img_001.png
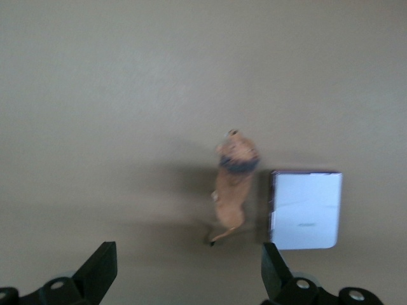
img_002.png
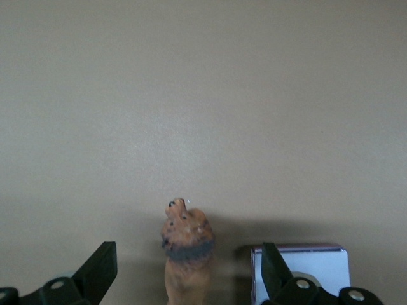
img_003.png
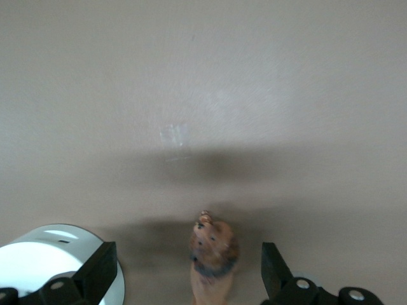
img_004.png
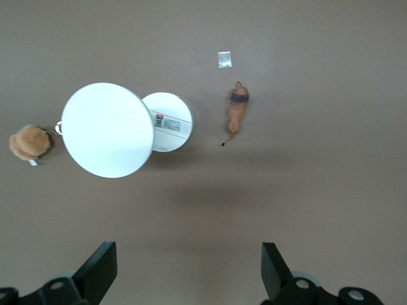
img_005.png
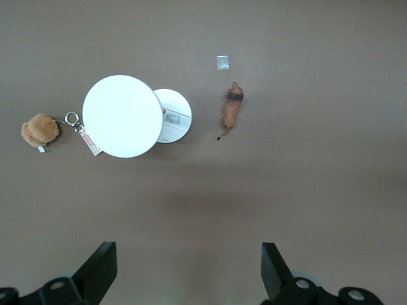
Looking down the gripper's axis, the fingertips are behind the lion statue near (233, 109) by 36.9 cm.
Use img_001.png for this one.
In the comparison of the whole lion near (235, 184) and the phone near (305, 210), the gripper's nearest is the whole lion.
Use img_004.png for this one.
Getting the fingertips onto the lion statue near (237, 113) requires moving 6.9 cm to the right, 11.4 cm up and 30.3 cm forward.
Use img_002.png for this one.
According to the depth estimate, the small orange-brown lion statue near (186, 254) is 13.9 cm from the camera.
